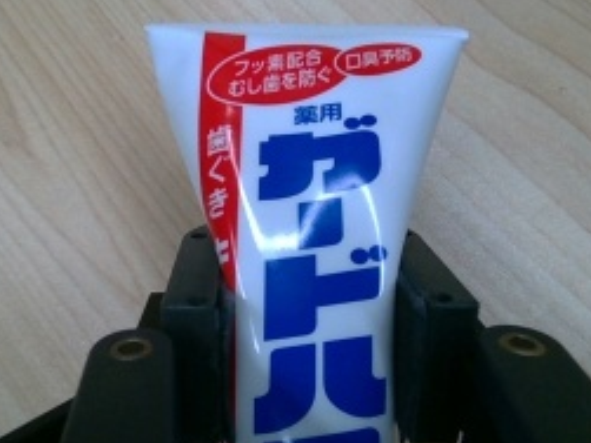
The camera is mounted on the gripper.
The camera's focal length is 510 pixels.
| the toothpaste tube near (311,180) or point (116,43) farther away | Point (116,43) |
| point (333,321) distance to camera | 0.08 m |
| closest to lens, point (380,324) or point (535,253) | Point (380,324) |
